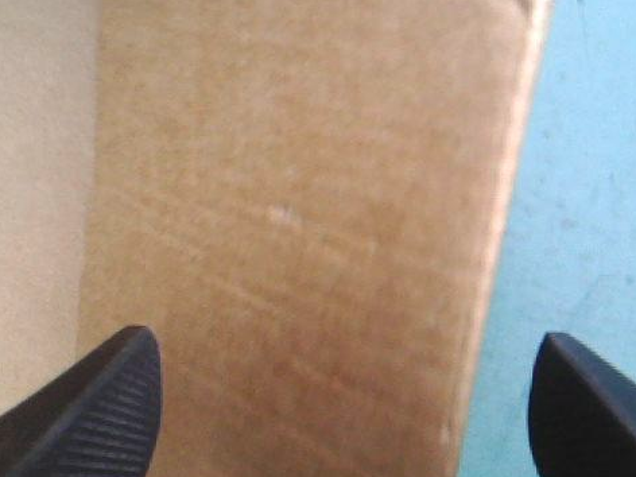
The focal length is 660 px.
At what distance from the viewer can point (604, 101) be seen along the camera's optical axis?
0.687ft

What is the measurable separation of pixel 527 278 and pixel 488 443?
0.056 m

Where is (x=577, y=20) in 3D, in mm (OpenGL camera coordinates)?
(83, 69, -208)

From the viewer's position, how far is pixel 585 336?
21.6cm

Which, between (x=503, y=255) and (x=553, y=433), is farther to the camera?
(x=503, y=255)

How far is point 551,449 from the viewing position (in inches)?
4.41

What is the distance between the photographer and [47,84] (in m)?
0.221

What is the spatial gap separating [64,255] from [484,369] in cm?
14.3

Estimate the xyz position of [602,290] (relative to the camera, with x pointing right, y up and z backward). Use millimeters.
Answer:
(92, -17, -214)

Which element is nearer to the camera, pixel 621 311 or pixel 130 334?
pixel 130 334

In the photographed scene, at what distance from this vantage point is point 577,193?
8.36 inches

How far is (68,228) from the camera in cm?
22.4

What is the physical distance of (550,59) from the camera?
0.209 meters

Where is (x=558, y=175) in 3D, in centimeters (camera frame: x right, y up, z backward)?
(7.8, 2.0, -21.2)

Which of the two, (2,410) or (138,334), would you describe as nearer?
(138,334)

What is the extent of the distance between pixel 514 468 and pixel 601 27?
0.475ft

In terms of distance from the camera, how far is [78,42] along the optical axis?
0.219m

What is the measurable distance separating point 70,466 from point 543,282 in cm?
16.5

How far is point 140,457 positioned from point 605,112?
6.77 inches

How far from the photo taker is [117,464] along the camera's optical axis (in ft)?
0.345
